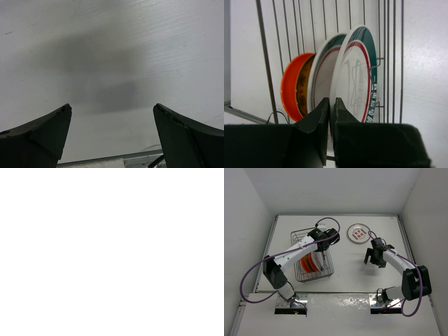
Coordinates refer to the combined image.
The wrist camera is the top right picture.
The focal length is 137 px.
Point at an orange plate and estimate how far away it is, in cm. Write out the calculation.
Pixel: (288, 91)
Endpoints: (291, 119), (300, 54)
Size in pixels = sqrt((300 - 291)^2 + (119 - 54)^2) = 66 px
Real size: about 11.7 cm
Depth = focal length * real size / size in pixels = 137 * 11.7 / 66 = 24.3 cm
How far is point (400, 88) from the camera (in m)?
0.31
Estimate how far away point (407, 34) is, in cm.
28.9
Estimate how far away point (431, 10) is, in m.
0.27
